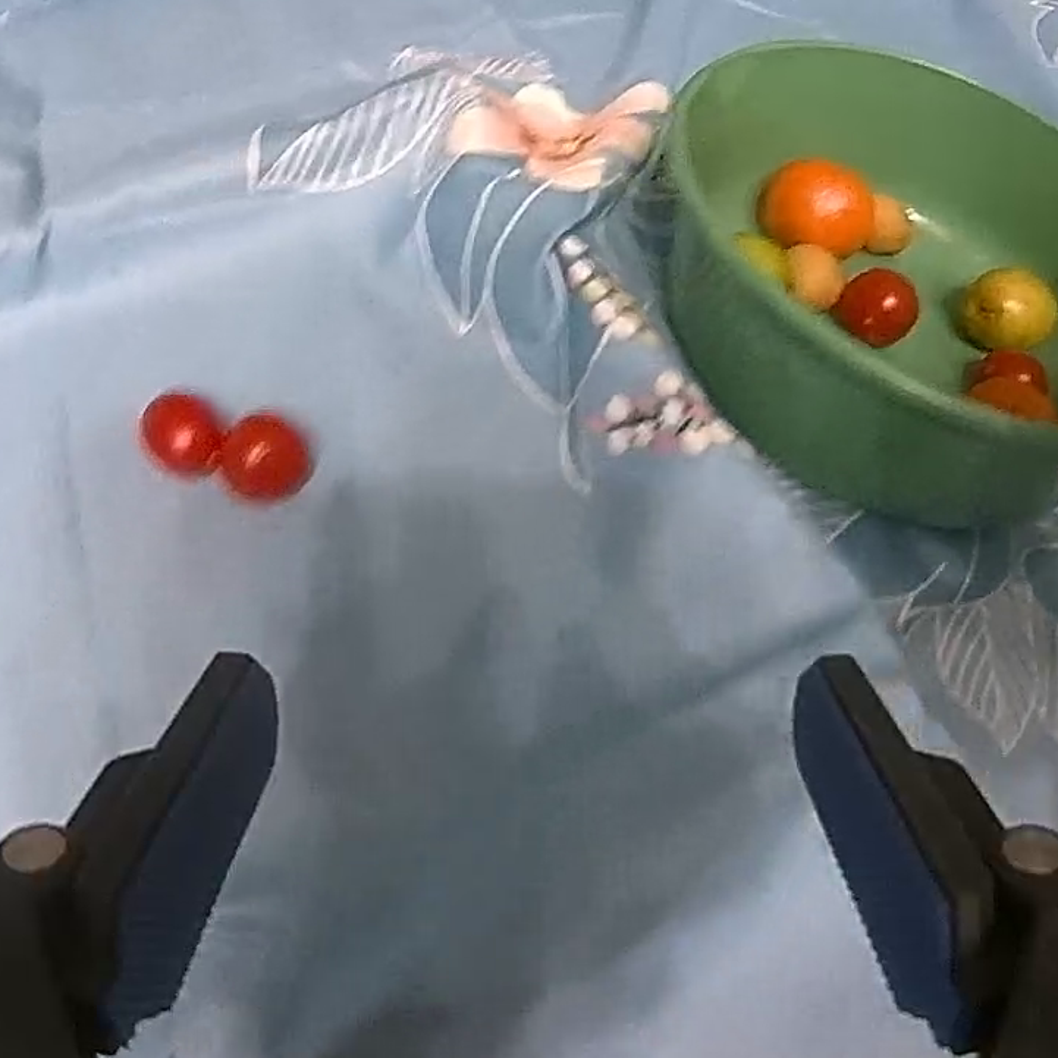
Input: What gripper opening do I need for the dark red tomato at (269, 462) (centimetres)?
Output: Just about 3cm.
Input: depth of the green bowl
I need it in centimetres.
Output: Estimated at 23cm.
